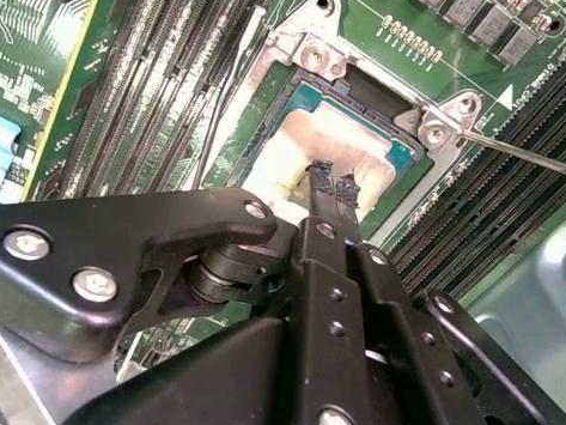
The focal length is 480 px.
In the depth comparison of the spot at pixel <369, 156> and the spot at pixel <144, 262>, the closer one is the spot at pixel <144, 262>.
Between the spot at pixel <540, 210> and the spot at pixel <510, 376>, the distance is 9.1 cm.
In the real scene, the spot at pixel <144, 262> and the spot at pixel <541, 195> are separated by 14.7 cm, point to point.
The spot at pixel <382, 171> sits 15.8 cm from the camera.
